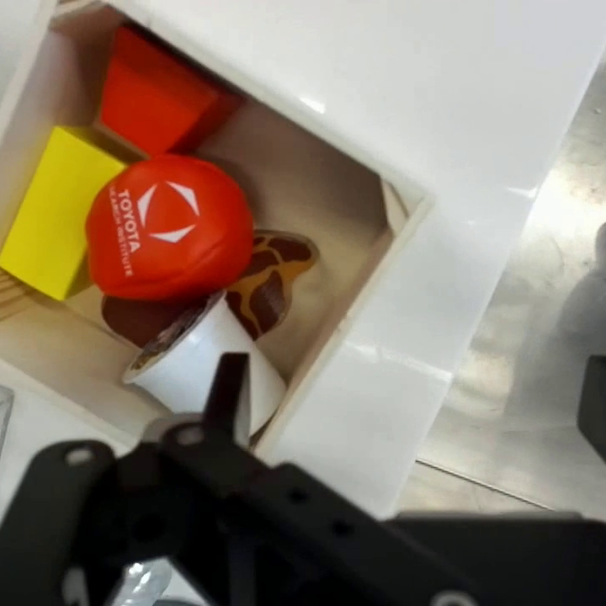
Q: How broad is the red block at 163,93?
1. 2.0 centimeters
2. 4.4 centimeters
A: 2
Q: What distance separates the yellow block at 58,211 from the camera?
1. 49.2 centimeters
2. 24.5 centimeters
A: 2
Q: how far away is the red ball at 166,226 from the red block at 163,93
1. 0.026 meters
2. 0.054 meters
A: 2
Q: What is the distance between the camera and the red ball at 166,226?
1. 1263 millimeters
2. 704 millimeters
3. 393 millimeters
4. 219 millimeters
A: 4
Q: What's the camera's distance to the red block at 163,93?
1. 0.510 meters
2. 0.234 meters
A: 2
